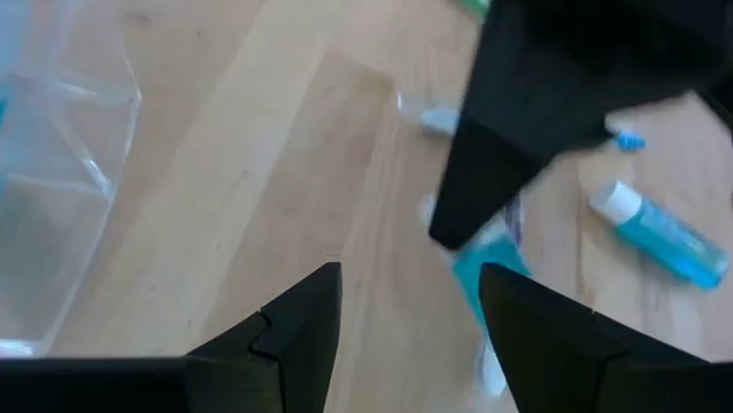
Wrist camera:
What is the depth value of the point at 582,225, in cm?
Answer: 24.6 centimetres.
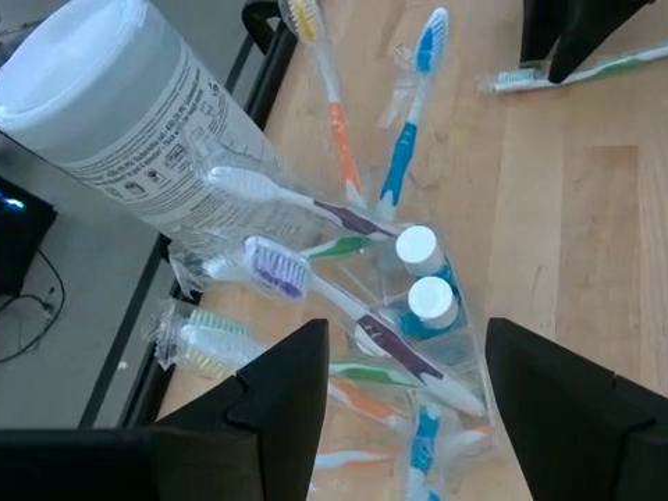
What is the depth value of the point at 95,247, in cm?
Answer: 200.0 centimetres.
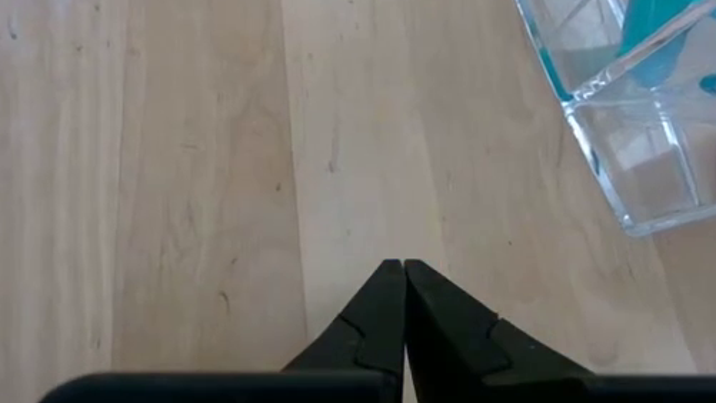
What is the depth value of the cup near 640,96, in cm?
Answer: 20.5 centimetres.
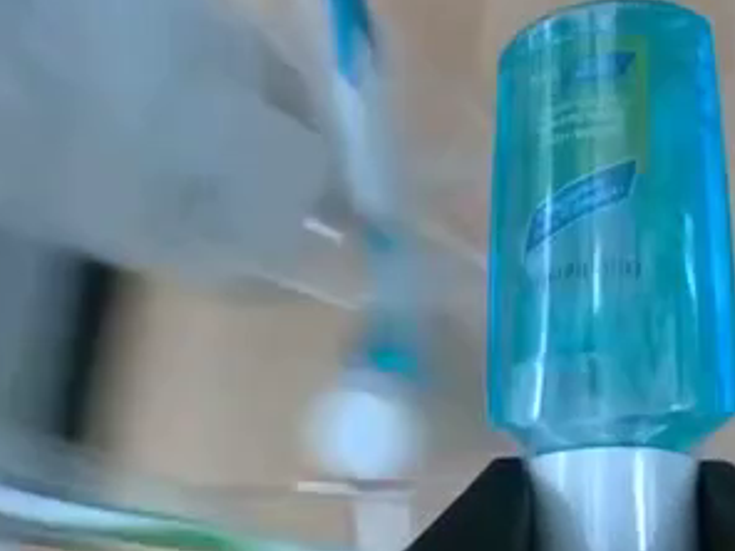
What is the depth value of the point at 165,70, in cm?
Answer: 25.3 centimetres.
